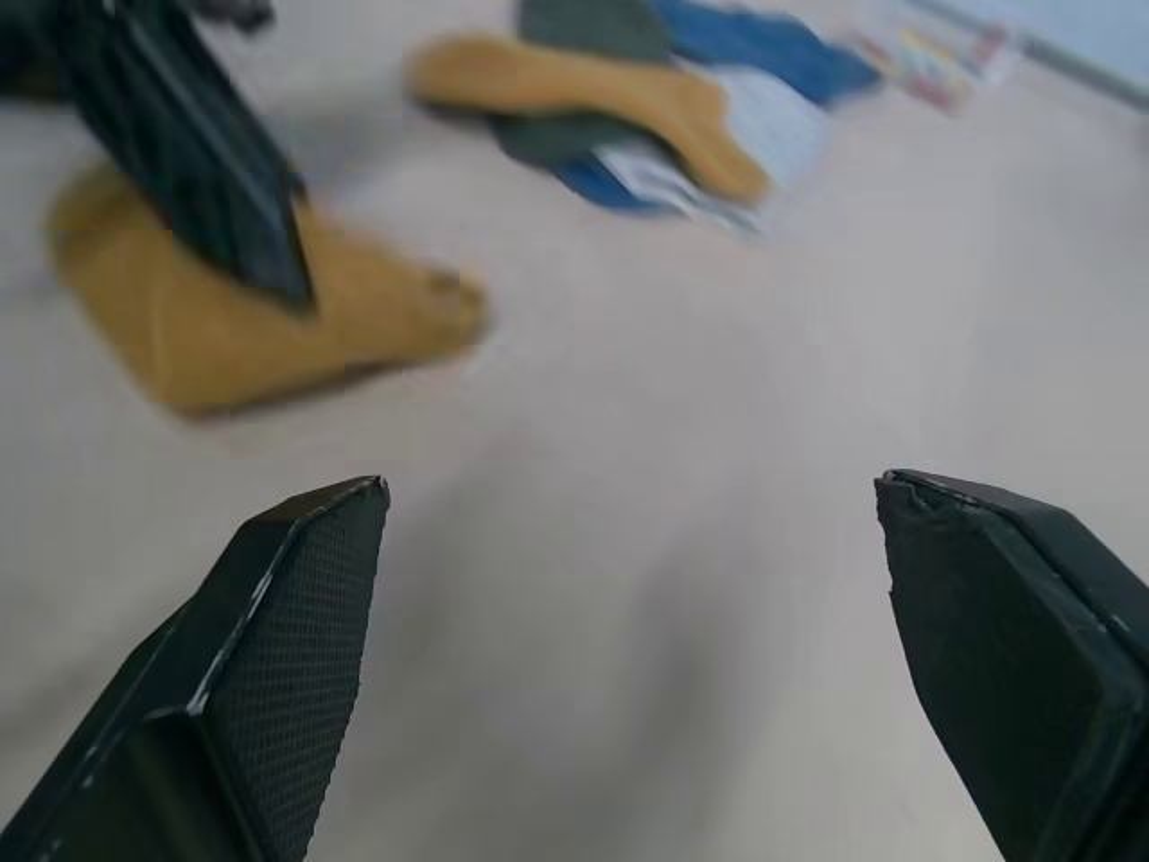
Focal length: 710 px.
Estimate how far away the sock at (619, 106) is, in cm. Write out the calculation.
Actual span ≈ 14.1 cm
Endpoints: (430, 46), (736, 144)
Span in pixels = sqrt((736 - 430)^2 + (144 - 46)^2) = 321 px
Depth = focal length * actual span / span in pixels = 710 * 14.1 / 321 = 31.2 cm
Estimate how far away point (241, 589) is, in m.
0.07
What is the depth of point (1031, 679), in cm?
6.4
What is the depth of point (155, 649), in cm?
6.2
